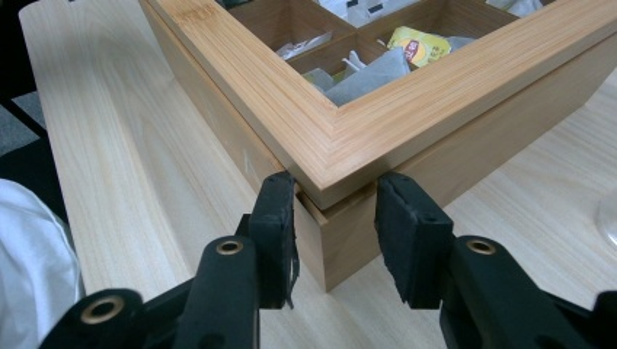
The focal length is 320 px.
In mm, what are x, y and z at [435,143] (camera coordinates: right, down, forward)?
(39, -9, 97)

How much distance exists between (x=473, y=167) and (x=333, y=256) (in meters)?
0.097

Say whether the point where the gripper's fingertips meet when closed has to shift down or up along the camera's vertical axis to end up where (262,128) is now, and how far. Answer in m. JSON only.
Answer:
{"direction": "up", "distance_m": 0.020}

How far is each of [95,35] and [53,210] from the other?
0.630ft

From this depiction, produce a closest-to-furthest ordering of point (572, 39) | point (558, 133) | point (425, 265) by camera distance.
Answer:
point (425, 265) → point (572, 39) → point (558, 133)

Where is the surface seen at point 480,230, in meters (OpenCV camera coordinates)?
(0.096, 0.031, 0.174)

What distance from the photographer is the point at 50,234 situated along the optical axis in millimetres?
231

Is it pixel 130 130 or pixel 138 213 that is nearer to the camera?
pixel 138 213

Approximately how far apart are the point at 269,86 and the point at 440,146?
0.055 m

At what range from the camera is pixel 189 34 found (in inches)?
4.95

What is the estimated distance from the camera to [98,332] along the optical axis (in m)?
0.052

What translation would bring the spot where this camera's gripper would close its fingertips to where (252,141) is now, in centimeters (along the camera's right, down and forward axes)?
(-2.9, -1.8, 0.1)

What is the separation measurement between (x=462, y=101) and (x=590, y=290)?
128mm

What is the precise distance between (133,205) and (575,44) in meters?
0.242

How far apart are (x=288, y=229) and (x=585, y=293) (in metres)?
0.164

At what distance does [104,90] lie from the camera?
275 mm

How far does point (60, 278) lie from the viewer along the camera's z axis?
0.214 meters

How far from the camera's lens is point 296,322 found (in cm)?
15.2

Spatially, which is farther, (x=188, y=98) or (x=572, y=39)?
(x=188, y=98)

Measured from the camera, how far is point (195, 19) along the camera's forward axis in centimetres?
13.4

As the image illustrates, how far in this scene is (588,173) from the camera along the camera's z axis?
19.1cm

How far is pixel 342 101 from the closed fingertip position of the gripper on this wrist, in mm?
56

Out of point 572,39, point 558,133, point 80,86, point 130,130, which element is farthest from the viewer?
point 80,86

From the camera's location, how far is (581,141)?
0.206m

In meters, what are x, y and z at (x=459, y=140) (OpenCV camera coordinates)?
(0.050, -0.011, 0.104)

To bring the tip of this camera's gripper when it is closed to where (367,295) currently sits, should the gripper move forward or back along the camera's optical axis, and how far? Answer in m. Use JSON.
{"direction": "forward", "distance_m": 0.045}

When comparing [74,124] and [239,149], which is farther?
[74,124]
